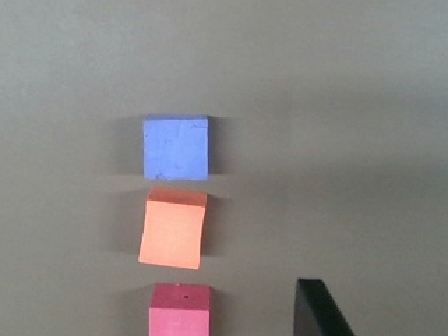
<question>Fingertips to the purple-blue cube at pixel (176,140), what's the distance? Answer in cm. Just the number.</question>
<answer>35.7</answer>
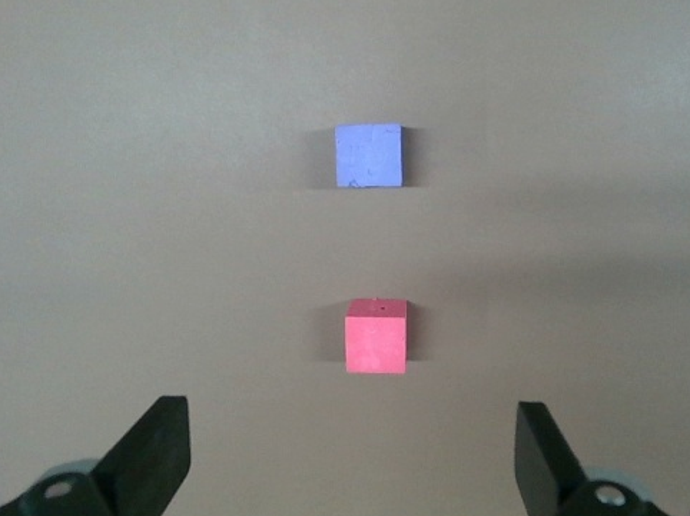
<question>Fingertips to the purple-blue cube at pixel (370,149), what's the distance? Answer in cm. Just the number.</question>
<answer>38.4</answer>
